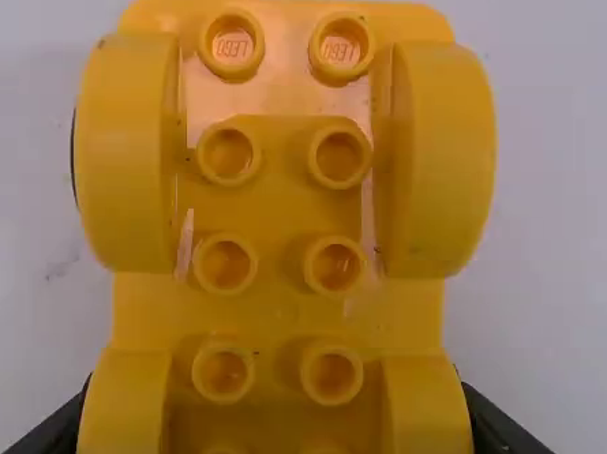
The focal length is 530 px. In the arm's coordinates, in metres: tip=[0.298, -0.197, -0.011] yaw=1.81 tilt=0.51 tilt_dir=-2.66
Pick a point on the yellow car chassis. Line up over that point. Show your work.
Yellow car chassis: at (280, 326)
Spot straight below the gripper: (273, 415)
Error right in the picture ≈ 0.003 m
Error up in the picture ≈ 0.018 m
Picture right, in the arm's axes = (cos(yaw), sin(yaw)) = (cos(1.81), sin(1.81)) = (-0.237, 0.972)
Picture up, in the arm's axes = (-sin(yaw), cos(yaw)) = (-0.972, -0.237)
Move = error right × picture right + error up × picture up = 0.003 × (-0.237, 0.972) + 0.018 × (-0.972, -0.237) = (-0.018, -0.001) m
New position = tip + move = (0.298, -0.197) + (-0.018, -0.001) = (0.280, -0.198) m
Distance to move = √((-0.018)² + (-0.001)²) = 0.018 m
Lined up to begin with (within 0.02 m)? 0.018 < 0.02, so yes
